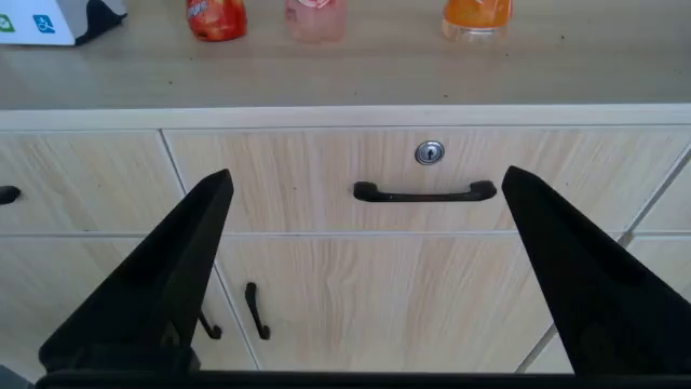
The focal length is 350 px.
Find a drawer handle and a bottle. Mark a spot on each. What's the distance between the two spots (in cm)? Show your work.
Drawer handle: pixel (483, 190), depth ~ 33.0 cm
Bottle: pixel (315, 16), depth ~ 35.3 cm
Offset in the image plane ~ 23.7 cm
Depth offset = 35.3 - 33.0 = 2.3 cm
Total distance = sqrt(offset in the image plane**2 + depth offset**2) = sqrt(23.7**2 + 2.3**2) = 23.8 cm
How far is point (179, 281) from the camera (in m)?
0.081
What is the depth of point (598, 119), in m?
0.293
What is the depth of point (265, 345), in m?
0.601
